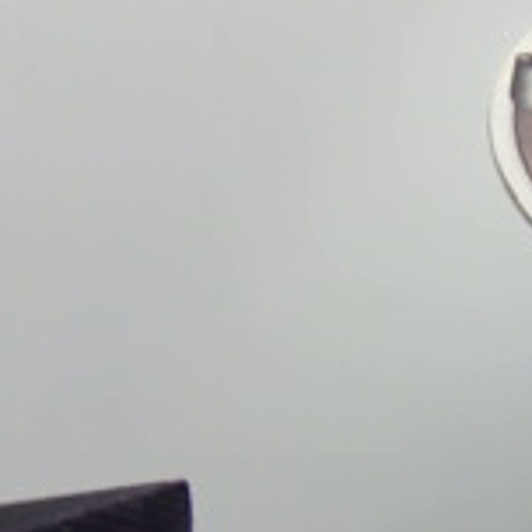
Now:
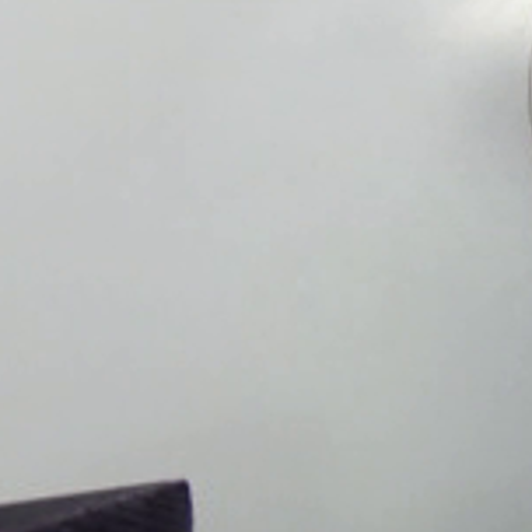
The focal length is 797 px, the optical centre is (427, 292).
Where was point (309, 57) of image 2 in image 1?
[329, 149]
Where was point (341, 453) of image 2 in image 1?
[384, 409]
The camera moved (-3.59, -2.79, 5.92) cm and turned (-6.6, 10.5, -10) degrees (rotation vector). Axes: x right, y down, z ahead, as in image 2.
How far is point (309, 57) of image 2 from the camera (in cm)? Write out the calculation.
Same point in image 1: (329, 149)
Lens distortion: too large to triangulate
Depth by eye: about 15.6 cm
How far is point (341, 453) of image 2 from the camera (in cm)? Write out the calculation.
Same point in image 1: (384, 409)
Lens distortion: small
Corrected for the turn = (384, 409) rotated by (6.6, -10.5, 10) degrees = (224, 296)
Disparity in y = 296 - 453 = -157 px
Pixels from centre = 296 - 292 = 4 px
Depth = (focal length * move down - pixels from centre * move ahead) / disparity = (797 * (-2.79) - 4 * 5.92) / (-157) = (-2223.63 - 23.68) / (-157) = -2247.31 / (-157) = 14.3 cm
